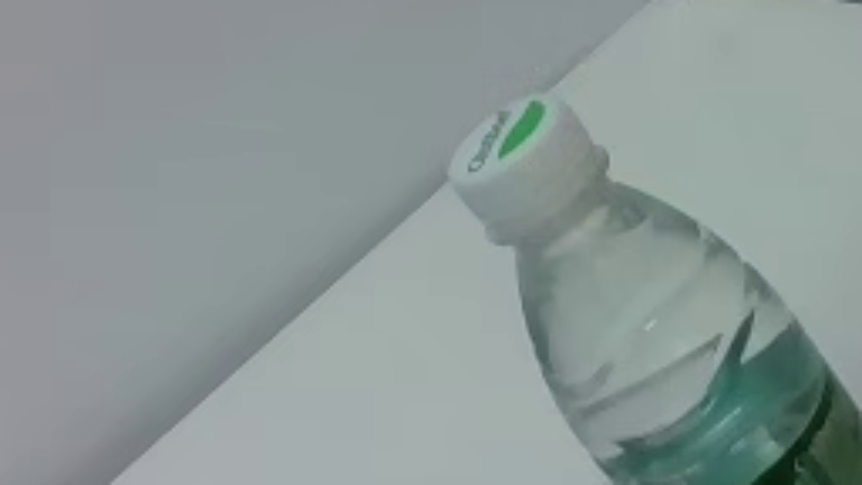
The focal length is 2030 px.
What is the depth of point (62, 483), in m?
0.90
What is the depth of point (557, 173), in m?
0.45
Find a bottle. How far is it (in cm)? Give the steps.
Pixel: (702, 395)
Edges: (606, 474), (800, 329)
Apparent size = √((800 - 606)² + (474 - 329)²) = 242 px
Real size ≈ 5.8 cm
Distance from the camera = focal length · real size / apparent size = 2030 · 5.8 / 242 = 48.7 cm
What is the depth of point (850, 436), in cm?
49.4
